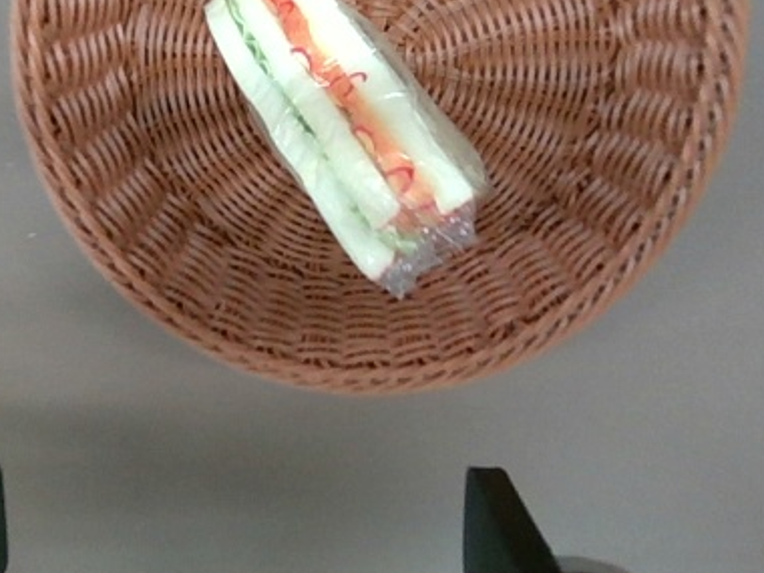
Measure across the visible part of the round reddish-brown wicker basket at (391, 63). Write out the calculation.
True size ≈ 29.0 cm
Endpoints: (15, 63), (742, 63)
Size in the image = 742 − 15 = 727 px
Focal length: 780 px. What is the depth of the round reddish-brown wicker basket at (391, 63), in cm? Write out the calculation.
Depth = focal length × true size / size in the image = 780 × 29.0 / 727 = 31.1 cm
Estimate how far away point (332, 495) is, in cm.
45.0
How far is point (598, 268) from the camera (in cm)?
34.0
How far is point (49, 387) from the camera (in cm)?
43.7
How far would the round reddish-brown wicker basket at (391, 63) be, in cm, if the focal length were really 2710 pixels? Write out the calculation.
Depth = focal length × true size / size in the image = 2710 × 29.0 / 727 = 108.1 cm
